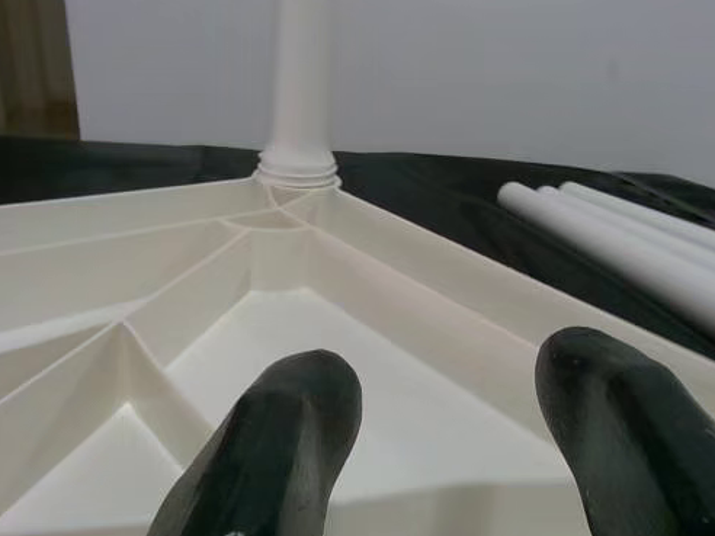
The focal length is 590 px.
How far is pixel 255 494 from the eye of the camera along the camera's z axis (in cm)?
6.2

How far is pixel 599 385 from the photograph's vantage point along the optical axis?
0.080 m

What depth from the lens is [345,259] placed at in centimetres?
28.5

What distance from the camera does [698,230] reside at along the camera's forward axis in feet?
1.341

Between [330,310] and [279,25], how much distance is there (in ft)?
0.609

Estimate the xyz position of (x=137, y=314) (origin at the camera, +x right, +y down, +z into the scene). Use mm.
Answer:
(-75, 16, 206)

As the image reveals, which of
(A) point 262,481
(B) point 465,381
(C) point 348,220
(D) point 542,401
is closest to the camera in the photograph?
(A) point 262,481

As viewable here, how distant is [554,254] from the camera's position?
0.426 m

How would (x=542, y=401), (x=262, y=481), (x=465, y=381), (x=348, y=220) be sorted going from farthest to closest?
(x=348, y=220) > (x=465, y=381) > (x=542, y=401) > (x=262, y=481)

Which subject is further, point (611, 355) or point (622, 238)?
point (622, 238)

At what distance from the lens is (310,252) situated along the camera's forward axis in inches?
11.88

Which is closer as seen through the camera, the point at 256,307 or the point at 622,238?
the point at 256,307

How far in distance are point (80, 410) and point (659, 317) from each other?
0.309 m

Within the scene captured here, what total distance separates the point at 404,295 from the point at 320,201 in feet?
0.407

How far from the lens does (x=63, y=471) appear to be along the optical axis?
0.586 feet

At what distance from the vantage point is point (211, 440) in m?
0.074

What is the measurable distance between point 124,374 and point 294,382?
0.141 meters

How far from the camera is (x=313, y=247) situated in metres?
0.301

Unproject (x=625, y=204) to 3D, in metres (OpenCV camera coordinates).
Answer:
(0.216, -0.052, 0.465)

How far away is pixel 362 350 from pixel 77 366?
113mm

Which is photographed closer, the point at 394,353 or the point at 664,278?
the point at 394,353

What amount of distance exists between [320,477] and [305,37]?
0.327m

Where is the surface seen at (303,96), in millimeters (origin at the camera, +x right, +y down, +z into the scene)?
(-33, -106, 370)
